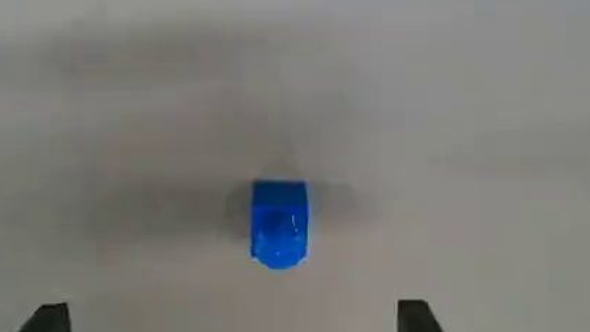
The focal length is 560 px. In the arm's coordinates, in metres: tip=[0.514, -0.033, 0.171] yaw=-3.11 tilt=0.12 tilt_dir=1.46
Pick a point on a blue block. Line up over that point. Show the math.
Blue block: at (278, 201)
Spot straight below the gripper: (260, 139)
Gap right in the image ≈ 0.010 m
Gap up in the image ≈ -0.026 m
Image right, in the arm's axes = (cos(yaw), sin(yaw)) = (cos(-3.11), sin(-3.11)) = (-1.000, -0.032)
Image up, in the arm's axes = (-sin(yaw), cos(yaw)) = (0.032, -1.000)
Move = gap right × image right + gap up × image up = 0.010 × (-1.000, -0.032) + (-0.026) × (0.032, -1.000) = (-0.011, 0.026) m
Goal = tip + move = (0.514, -0.033) + (-0.011, 0.026) = (0.503, -0.007) m
Distance to move = √((-0.011)² + 0.026²) = 0.028 m
Lined up already (within 0.02 m)? 0.028 ≥ 0.02, so no
